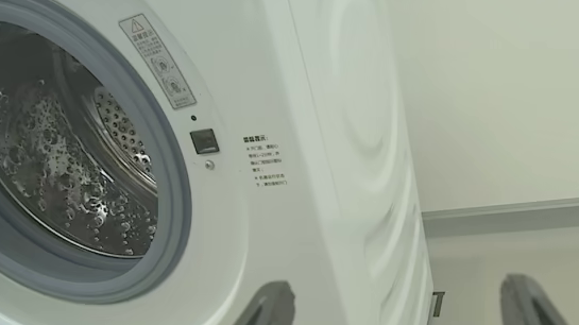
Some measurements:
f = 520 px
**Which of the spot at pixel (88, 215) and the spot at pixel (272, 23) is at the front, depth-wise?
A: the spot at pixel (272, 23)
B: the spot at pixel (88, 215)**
A: the spot at pixel (272, 23)

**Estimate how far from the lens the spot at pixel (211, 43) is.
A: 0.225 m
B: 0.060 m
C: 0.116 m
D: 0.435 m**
D: 0.435 m

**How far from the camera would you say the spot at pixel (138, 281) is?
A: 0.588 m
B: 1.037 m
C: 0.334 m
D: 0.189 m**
A: 0.588 m

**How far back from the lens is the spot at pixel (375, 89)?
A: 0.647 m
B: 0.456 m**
A: 0.647 m

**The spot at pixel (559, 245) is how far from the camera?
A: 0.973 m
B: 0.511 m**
A: 0.973 m

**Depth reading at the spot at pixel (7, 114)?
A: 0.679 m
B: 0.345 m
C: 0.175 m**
A: 0.679 m

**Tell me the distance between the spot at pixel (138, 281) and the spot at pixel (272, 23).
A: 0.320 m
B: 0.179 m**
A: 0.320 m

